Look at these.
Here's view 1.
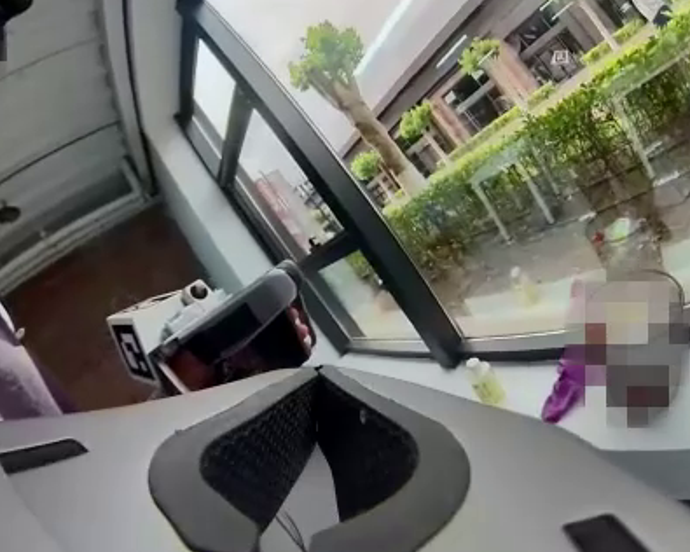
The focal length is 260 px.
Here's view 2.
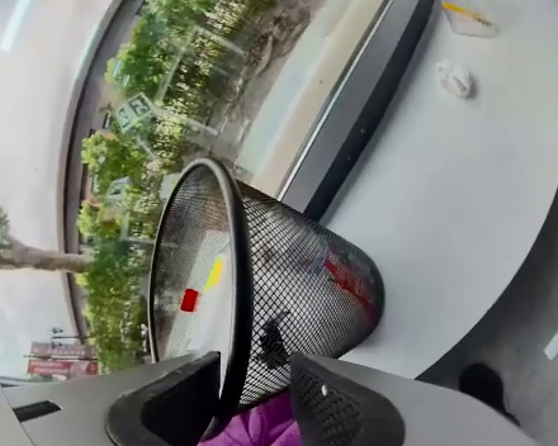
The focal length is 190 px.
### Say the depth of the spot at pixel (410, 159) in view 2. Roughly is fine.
The distance from the camera to the spot at pixel (410, 159) in view 2 is 267 mm.

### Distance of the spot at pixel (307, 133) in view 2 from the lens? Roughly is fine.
Looking through the camera, the spot at pixel (307, 133) in view 2 is about 358 mm away.

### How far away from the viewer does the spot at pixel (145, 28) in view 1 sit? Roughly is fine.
The camera sees the spot at pixel (145, 28) in view 1 at a depth of 707 mm.

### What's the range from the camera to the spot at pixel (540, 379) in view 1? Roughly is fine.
The depth of the spot at pixel (540, 379) in view 1 is 673 mm.

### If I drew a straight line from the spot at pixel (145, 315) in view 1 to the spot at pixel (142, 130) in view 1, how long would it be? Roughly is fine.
From the spot at pixel (145, 315) in view 1 to the spot at pixel (142, 130) in view 1 it is 1945 mm.

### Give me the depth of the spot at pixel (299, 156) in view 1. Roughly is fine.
The depth of the spot at pixel (299, 156) in view 1 is 829 mm.

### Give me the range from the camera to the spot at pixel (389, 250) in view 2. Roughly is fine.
The camera is separated from the spot at pixel (389, 250) in view 2 by 261 mm.

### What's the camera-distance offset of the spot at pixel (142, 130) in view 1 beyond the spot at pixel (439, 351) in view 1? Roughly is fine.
How much farther the spot at pixel (142, 130) in view 1 is than the spot at pixel (439, 351) in view 1 from the camera: 324 mm.

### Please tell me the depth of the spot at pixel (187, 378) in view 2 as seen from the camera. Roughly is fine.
Looking through the camera, the spot at pixel (187, 378) in view 2 is about 54 mm away.

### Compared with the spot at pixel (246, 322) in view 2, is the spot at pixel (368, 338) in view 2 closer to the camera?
Nope

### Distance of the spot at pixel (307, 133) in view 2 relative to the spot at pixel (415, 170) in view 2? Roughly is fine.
Between the spot at pixel (415, 170) in view 2 and the spot at pixel (307, 133) in view 2, the distance is 193 mm.

